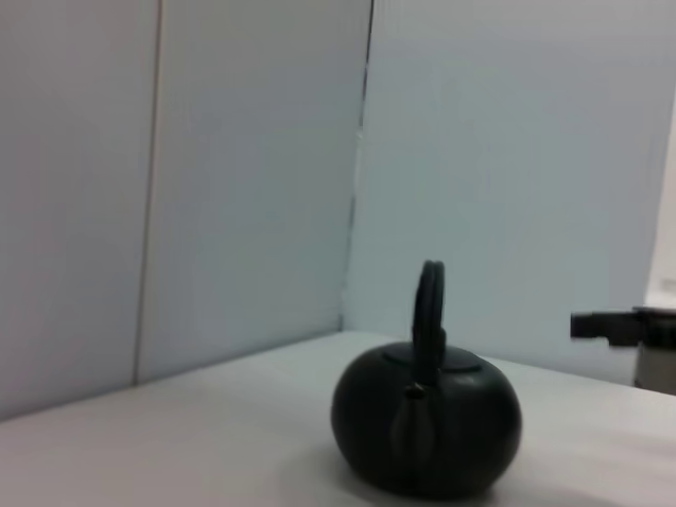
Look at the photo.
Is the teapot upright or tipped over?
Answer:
Upright
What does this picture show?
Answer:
A round, dark object with a spout and a raised handle sits on a white surface with pale panels behind it, and part of another dark object shows at the right edge.
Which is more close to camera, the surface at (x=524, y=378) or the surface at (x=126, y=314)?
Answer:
surface at (x=126, y=314)
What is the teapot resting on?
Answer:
A white surface
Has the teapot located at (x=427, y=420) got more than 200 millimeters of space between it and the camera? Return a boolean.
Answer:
true
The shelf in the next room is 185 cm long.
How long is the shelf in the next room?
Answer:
The shelf in the next room is 185 cm long.
